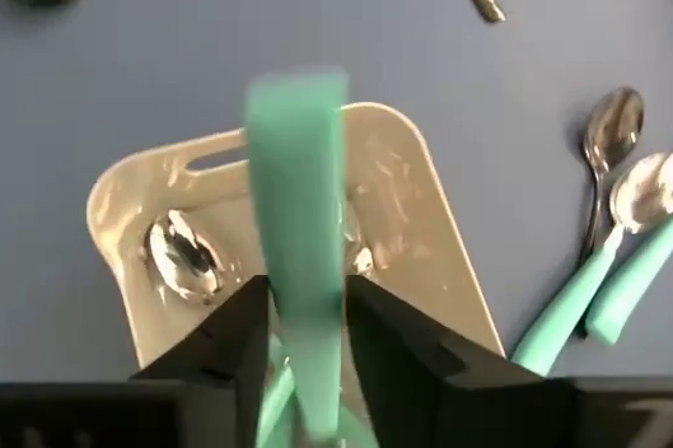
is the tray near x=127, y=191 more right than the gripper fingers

Nope.

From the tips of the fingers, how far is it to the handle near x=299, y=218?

0.030 metres.

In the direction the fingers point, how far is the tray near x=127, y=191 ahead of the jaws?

0.064 metres.

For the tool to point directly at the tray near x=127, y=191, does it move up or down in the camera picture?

Up.

